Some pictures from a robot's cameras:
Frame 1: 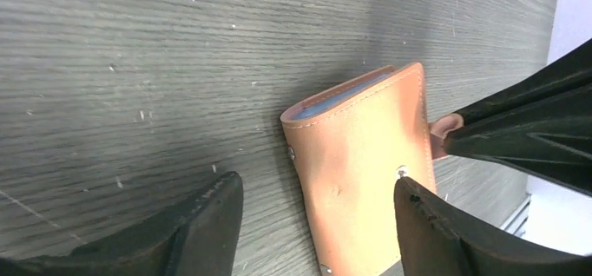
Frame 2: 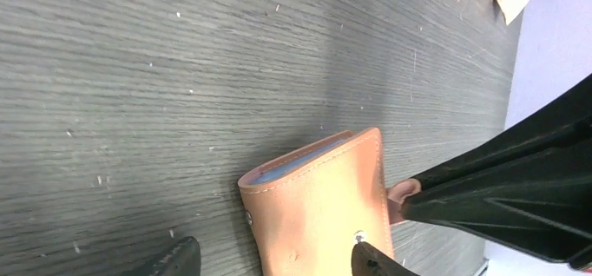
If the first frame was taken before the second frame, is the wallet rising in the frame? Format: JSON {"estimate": "no"}
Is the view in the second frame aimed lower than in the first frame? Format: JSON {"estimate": "no"}
